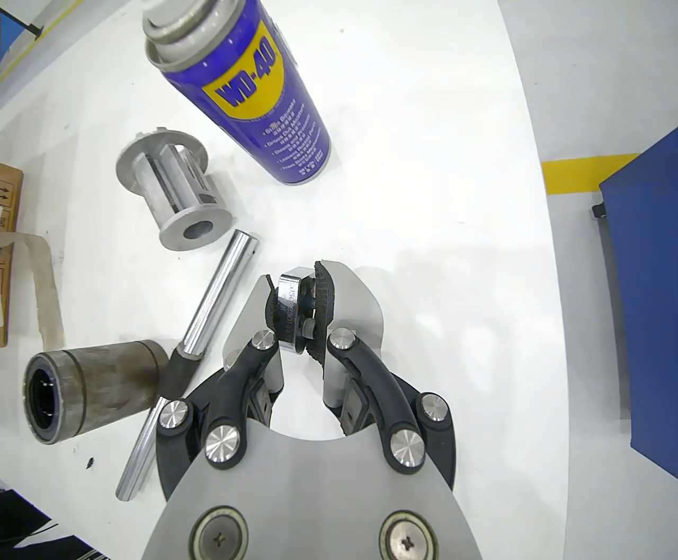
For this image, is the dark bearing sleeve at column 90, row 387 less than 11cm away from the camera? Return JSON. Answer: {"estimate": false}
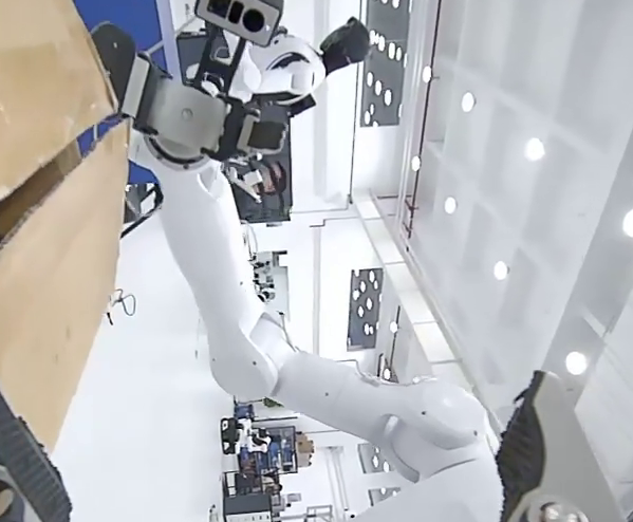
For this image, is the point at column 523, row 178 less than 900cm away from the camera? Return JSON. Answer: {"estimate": true}
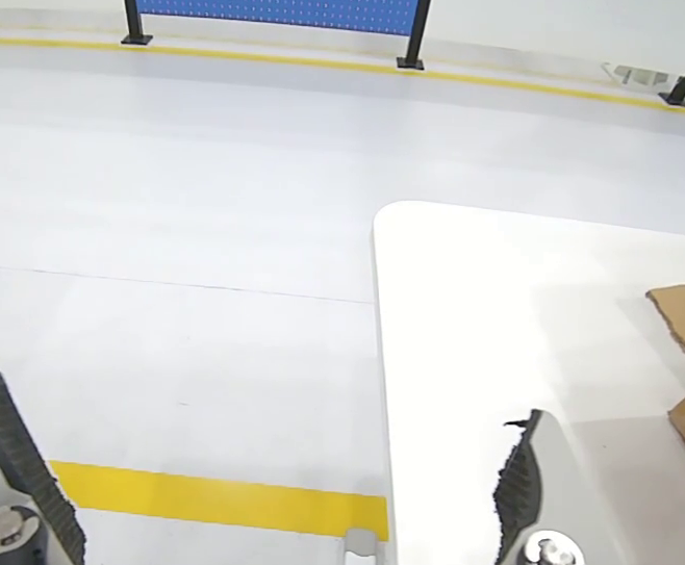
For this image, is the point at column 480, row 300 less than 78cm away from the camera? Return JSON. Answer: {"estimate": true}
